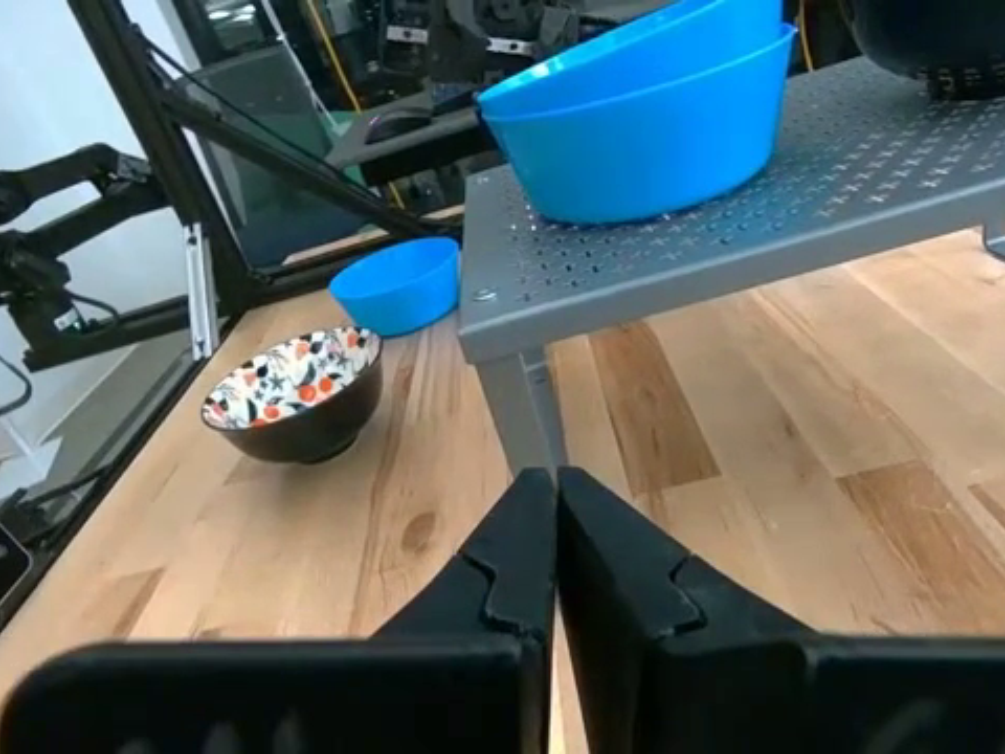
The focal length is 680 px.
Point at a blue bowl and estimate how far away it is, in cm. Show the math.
Position in the image: (622, 158)
Opposite edges: (521, 182), (781, 102)
Apparent size = √((781 - 521)² + (182 - 102)²) = 272 px
Real size ≈ 9.8 cm
Depth = focal length × real size / apparent size = 680 × 9.8 / 272 = 24.5 cm
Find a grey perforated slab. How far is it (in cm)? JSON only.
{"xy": [897, 168], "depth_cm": 22.8}
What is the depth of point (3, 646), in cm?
37.1
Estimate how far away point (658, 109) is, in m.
0.219
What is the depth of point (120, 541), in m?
0.432
